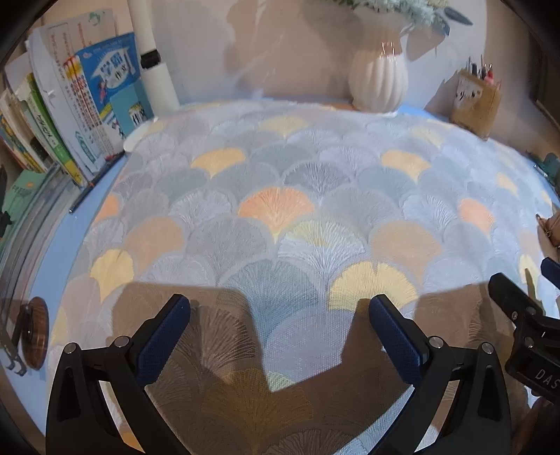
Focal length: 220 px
Which sits in front relative to the camera, the fan-patterned cloth located at (280, 217) or point (155, 96)?
the fan-patterned cloth located at (280, 217)

Would you say point (293, 224) lies more than 110 mm from where the camera is? (yes/no)
yes

From this vantage point, how far off is point (381, 211), in mm? No need to be exact.
149 mm

